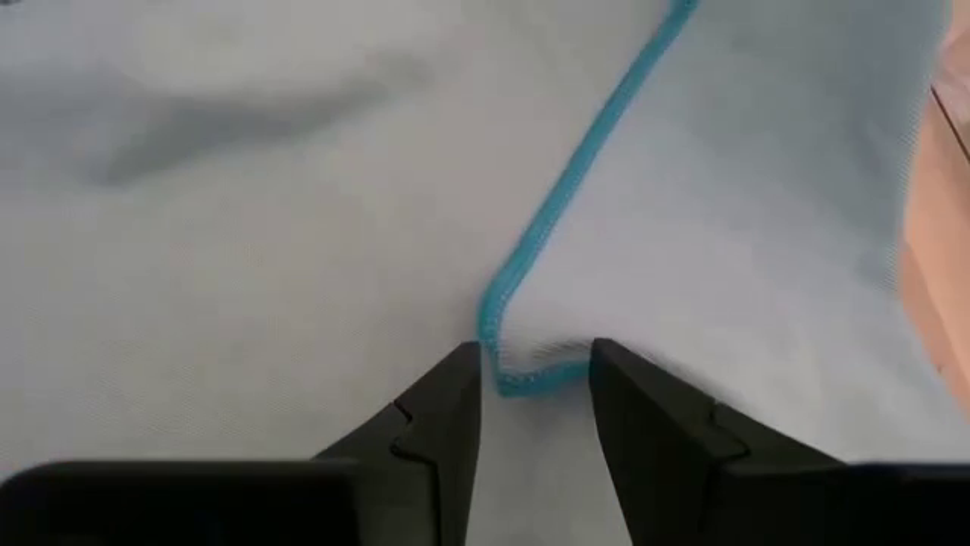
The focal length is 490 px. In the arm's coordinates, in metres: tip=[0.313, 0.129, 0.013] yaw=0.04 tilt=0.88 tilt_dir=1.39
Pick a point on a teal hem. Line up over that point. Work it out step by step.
Teal hem: at (520, 384)
Going straight down, the gripper lands at: (501, 389)
Error right in the image ≈ 0.006 m
Error up in the image ≈ 0.003 m
Image right, in the arm's axes = (cos(yaw), sin(yaw)) = (cos(0.04), sin(0.04)) = (0.999, 0.040)
Image up, in the arm's axes = (-sin(yaw), cos(yaw)) = (-0.040, 0.999)
Move = error right × image right + error up × image up = 0.006 × (0.999, 0.040) + 0.003 × (-0.040, 0.999) = (0.006, 0.003) m
New position = tip + move = (0.313, 0.129) + (0.006, 0.003) = (0.319, 0.132) m
Length of the move = √(0.006² + 0.003²) = 0.007 m
Lined up before the move (within 0.02 m)? 0.007 < 0.02, so yes
